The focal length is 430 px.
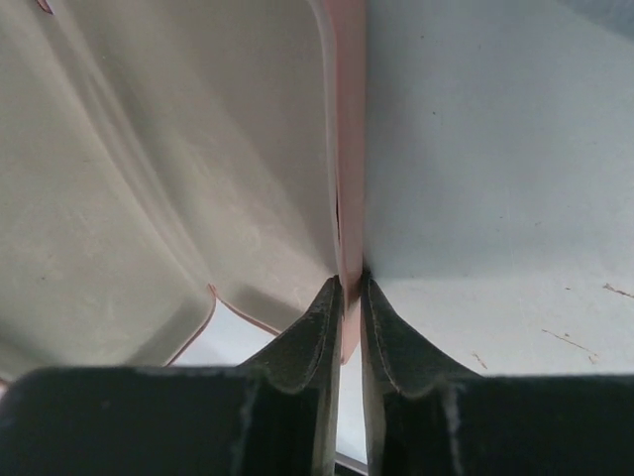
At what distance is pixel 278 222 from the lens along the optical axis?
148 mm

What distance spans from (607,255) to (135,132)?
0.476 feet

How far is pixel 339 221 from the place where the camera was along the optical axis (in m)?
0.128

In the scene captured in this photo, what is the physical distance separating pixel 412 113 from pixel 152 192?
12.0cm

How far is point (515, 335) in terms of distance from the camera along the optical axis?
125mm

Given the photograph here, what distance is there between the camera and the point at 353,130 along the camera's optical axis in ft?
0.326

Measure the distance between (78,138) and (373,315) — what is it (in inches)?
4.97

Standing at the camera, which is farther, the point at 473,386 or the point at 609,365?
the point at 609,365

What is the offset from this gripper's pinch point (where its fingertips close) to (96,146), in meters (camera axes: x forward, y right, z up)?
(0.013, -0.092, 0.050)

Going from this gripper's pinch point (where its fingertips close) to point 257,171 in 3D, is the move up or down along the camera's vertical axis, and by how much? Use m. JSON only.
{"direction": "up", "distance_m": 0.037}

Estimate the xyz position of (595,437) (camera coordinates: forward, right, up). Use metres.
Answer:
(0.029, 0.020, -0.014)

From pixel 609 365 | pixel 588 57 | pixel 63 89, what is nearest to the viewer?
pixel 588 57

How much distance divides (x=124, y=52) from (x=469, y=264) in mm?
112

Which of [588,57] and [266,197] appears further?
[266,197]

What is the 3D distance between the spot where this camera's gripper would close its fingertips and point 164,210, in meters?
0.084

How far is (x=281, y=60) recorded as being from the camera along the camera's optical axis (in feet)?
0.318

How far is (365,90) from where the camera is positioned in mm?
90

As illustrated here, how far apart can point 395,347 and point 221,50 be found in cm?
8.0

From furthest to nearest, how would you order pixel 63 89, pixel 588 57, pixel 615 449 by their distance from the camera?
pixel 63 89 > pixel 588 57 > pixel 615 449

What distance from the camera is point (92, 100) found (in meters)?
0.148

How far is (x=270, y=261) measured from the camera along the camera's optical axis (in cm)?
17.2

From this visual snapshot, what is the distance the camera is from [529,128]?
2.96 inches

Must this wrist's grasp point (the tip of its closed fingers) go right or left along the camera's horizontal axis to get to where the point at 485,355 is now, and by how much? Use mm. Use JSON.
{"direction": "right", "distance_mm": 46}

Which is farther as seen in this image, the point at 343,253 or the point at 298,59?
the point at 343,253

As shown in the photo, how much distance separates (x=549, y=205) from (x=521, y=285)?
30 mm

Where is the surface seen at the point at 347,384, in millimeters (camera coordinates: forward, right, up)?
(250, 18, -86)

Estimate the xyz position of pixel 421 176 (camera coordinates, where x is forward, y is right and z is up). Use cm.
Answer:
(9.8, 2.5, 1.4)
